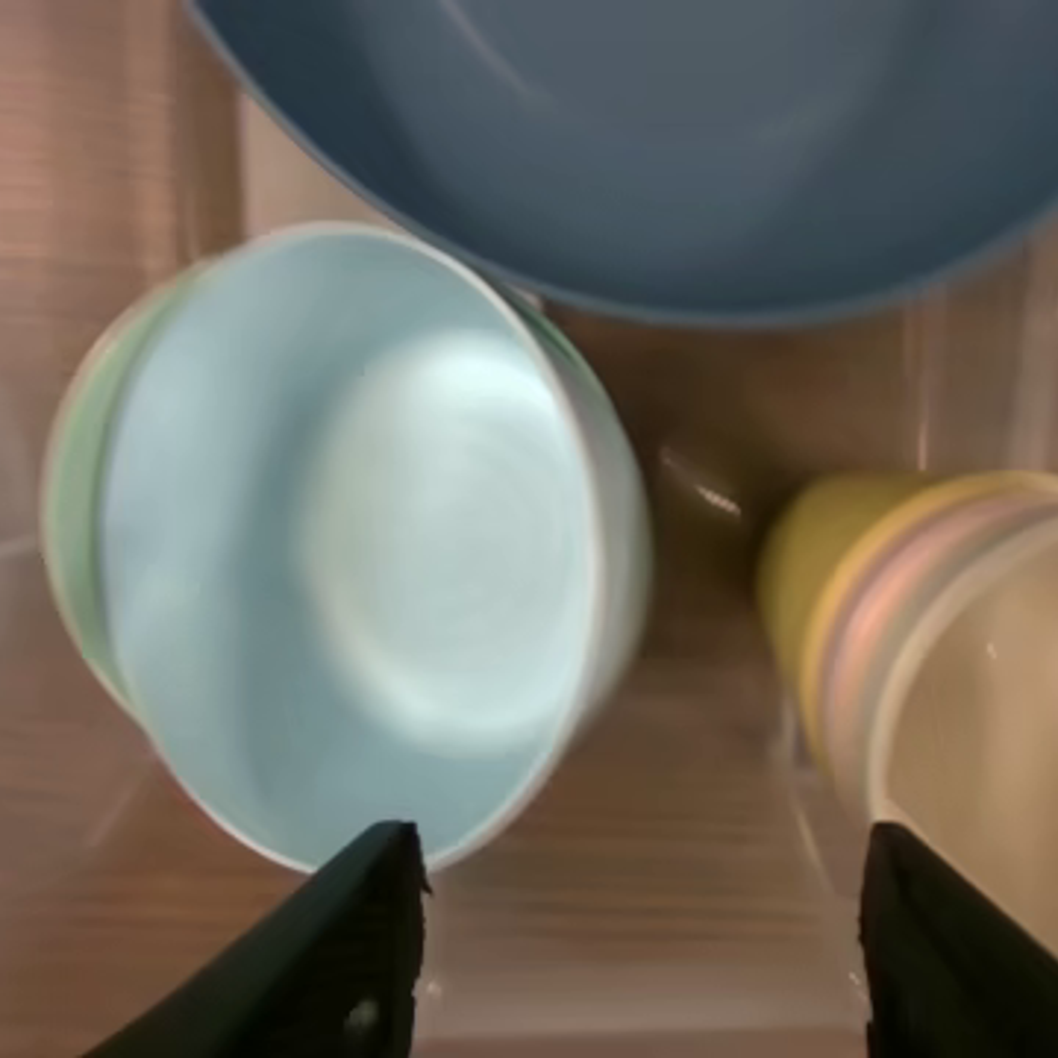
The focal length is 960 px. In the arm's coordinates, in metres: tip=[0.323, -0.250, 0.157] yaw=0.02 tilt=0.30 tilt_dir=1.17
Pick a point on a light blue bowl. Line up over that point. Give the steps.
Light blue bowl: pixel (374, 512)
Where the gripper would land: (567, 544)
Error right in the image ≈ -0.043 m
Error up in the image ≈ 0.017 m
Image right, in the arm's axes = (cos(yaw), sin(yaw)) = (cos(0.02), sin(0.02)) = (1.000, 0.020)
Image up, in the arm's axes = (-sin(yaw), cos(yaw)) = (-0.020, 1.000)
Move = error right × image right + error up × image up = -0.043 × (1.000, 0.020) + 0.017 × (-0.020, 1.000) = (-0.043, 0.016) m
Goal = tip + move = (0.323, -0.250) + (-0.043, 0.016) = (0.280, -0.234) m
Distance to move = √((-0.043)² + 0.016²) = 0.046 m
Lined up to begin with (within 0.02 m)? 0.046 ≥ 0.02, so no
